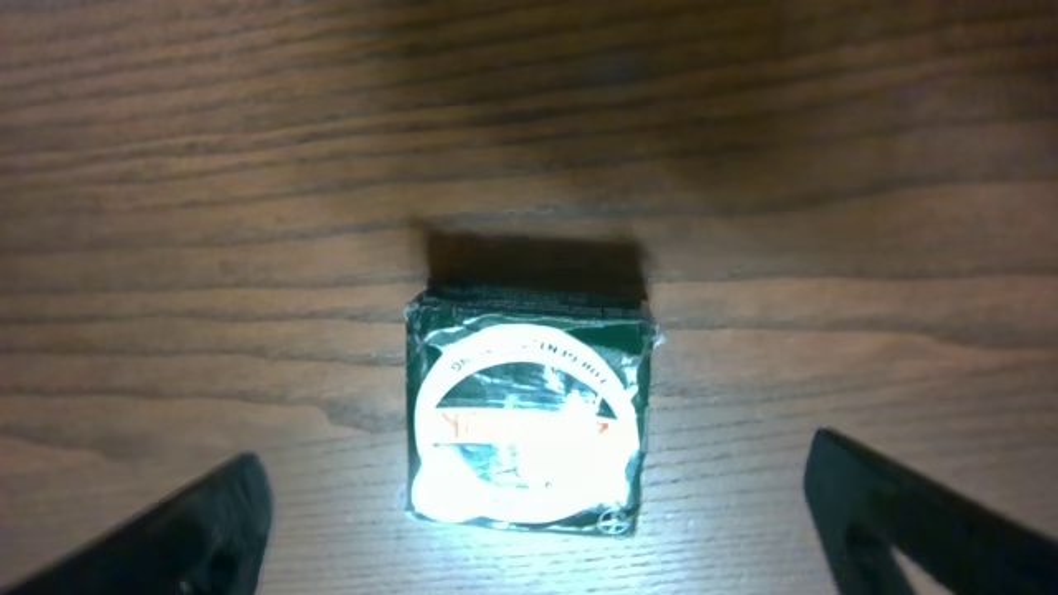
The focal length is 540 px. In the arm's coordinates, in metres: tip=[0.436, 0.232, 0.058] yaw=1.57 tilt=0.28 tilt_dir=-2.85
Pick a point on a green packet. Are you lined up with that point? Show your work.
Green packet: pixel (526, 357)
Where the gripper would land: (537, 408)
Offset right in the image ~ -0.003 m
Offset up in the image ~ 0.013 m
Image right, in the arm's axes = (cos(yaw), sin(yaw)) = (cos(1.57), sin(1.57)) = (0.001, 1.000)
Image up, in the arm's axes = (-sin(yaw), cos(yaw)) = (-1.000, 0.001)
Move = offset right * image right + offset up * image up = -0.003 * (0.001, 1.000) + 0.013 * (-1.000, 0.001) = (-0.013, -0.003) m
Goal = tip + move = (0.436, 0.232) + (-0.013, -0.003) = (0.423, 0.229) m
Length of the move = sqrt((-0.013)**2 + (-0.003)**2) = 0.013 m
Lined up (within 0.02 m)? 0.013 < 0.02, so yes
